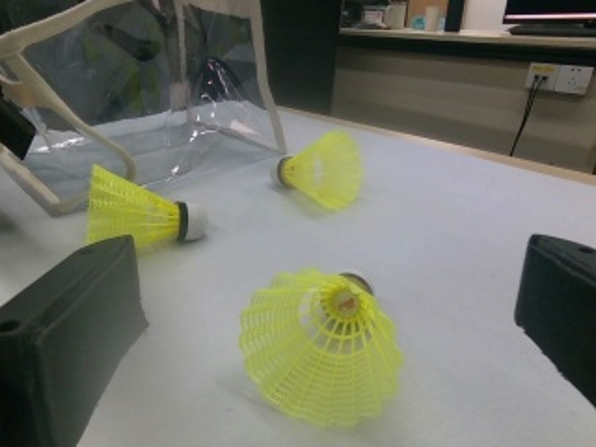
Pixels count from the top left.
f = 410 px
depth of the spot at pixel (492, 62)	1.5 metres
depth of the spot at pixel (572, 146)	1.4 metres
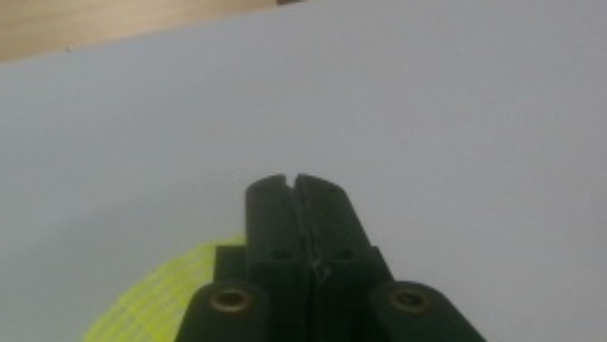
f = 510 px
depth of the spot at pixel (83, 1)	0.3 metres
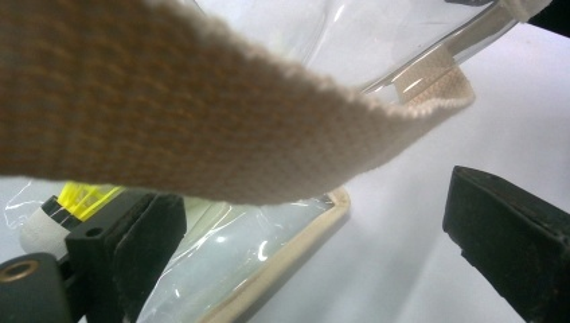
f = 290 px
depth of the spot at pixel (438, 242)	0.2 metres
